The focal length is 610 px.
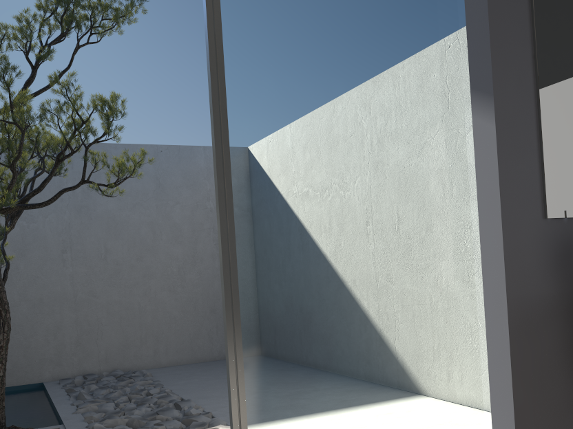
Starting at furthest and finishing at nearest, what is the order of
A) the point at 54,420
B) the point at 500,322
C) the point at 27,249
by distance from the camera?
the point at 27,249, the point at 54,420, the point at 500,322

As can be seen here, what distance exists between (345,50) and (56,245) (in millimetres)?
5876

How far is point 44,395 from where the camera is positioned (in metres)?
6.16

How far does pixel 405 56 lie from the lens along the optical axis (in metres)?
1.98

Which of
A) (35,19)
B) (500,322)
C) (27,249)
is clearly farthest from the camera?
(27,249)

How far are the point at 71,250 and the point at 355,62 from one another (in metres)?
5.87

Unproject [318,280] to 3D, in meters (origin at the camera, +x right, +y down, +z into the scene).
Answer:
(0.09, 0.19, 1.76)

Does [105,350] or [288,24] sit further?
[105,350]

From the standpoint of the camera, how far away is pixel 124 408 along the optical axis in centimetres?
504

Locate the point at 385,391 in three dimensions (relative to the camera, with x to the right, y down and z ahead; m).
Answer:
(0.30, 0.54, 1.82)

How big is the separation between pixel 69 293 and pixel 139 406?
2.40 metres

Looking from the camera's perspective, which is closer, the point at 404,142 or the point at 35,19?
the point at 404,142

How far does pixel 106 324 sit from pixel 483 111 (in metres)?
6.02

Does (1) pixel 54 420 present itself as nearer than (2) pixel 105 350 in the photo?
Yes

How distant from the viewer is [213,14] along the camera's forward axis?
1.70m

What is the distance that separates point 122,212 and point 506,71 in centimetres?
598

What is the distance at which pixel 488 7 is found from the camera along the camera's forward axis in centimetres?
200

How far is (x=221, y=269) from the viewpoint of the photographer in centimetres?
163

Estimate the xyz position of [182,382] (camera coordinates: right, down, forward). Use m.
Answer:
(-1.08, 1.74, 6.17)

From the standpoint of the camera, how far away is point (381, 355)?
1825 millimetres

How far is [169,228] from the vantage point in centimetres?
757

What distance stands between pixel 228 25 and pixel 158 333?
20.1 ft

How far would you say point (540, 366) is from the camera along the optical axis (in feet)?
6.39
